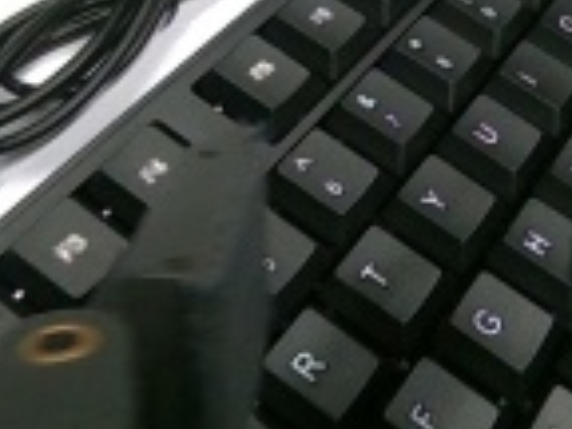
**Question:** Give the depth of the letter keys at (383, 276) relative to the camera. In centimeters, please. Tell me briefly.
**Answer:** In camera coordinates, the letter keys at (383, 276) has a depth of 14.1 centimeters.

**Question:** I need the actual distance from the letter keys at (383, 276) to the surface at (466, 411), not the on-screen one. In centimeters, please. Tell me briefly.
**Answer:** The distance separating the letter keys at (383, 276) and the surface at (466, 411) is roughly 2.5 centimeters.

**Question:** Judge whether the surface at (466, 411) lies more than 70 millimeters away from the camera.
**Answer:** Yes

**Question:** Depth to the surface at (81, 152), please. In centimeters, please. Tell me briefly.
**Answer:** The z-distance from the camera to the surface at (81, 152) is 14.9 centimeters.

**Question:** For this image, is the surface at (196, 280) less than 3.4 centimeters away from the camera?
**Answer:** No

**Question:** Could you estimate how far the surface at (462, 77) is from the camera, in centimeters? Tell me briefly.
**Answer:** In this image, the depth of the surface at (462, 77) is roughly 16.5 centimeters.

